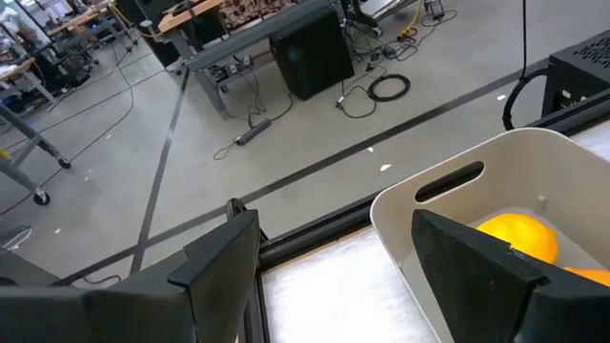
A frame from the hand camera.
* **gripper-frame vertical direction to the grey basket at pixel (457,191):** down
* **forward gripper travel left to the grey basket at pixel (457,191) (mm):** 129
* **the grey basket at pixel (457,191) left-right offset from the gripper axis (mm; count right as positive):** 109
